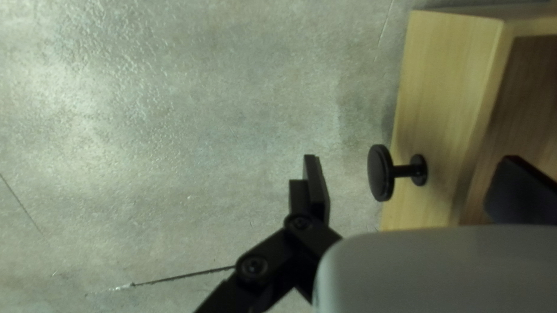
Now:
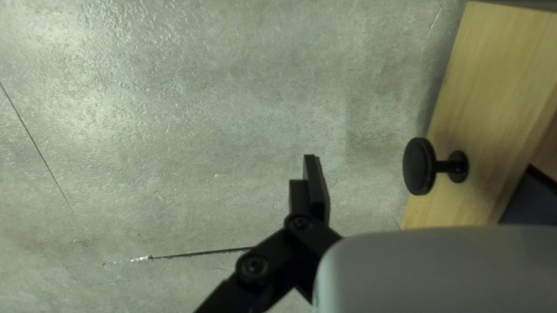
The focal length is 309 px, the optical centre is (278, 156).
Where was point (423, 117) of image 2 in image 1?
[386, 123]
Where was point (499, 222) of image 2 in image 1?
[459, 222]
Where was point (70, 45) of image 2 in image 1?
[30, 82]
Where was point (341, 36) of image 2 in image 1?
[294, 52]
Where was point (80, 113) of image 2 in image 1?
[47, 146]
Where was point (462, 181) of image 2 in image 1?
[423, 184]
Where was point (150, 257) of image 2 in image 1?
[132, 284]
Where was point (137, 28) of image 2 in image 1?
[94, 61]
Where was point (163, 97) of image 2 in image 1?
[127, 124]
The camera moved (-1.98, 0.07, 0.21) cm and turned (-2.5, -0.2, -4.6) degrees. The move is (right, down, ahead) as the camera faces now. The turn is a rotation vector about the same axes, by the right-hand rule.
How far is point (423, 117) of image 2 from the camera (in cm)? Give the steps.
In image 1: (386, 123)
Lens distortion: small
Corrected for the turn = (386, 123) rotated by (2.5, 0.2, 4.6) degrees = (391, 118)
Parallax in x = 391 - 423 = -32 px
Pixels from centre = 391 - 278 = 113 px
Depth = (focal length * move right - pixels from centre * move ahead) / parallax = (309 * (-1.98) - 113 * 0.21) / (-32) = (-611.82 - 23.73) / (-32) = -635.55 / (-32) = 19.9 cm
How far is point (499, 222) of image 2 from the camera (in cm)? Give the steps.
In image 1: (459, 222)
Lens distortion: small
Corrected for the turn = (459, 222) rotated by (2.5, 0.2, 4.6) degrees = (453, 222)
Parallax in x = 453 - 499 = -46 px
Pixels from centre = 453 - 278 = 175 px
Depth = (focal length * move right - pixels from centre * move ahead) / parallax = (309 * (-1.98) - 175 * 0.21) / (-46) = (-611.82 - 36.75) / (-46) = -648.57 / (-46) = 14.1 cm
